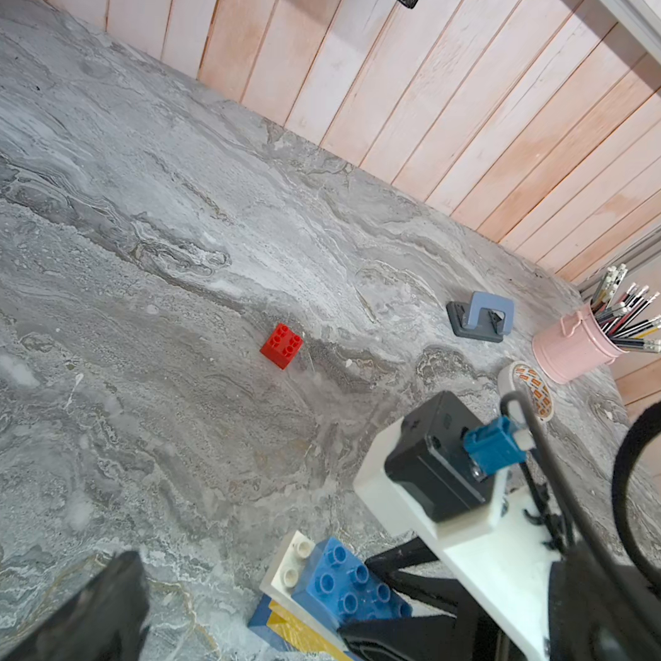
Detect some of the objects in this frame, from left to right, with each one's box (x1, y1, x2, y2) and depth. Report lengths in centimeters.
1. red toy brick: [261, 323, 303, 369]; 43.5 cm
2. pink pencil cup: [532, 307, 624, 384]; 66.0 cm

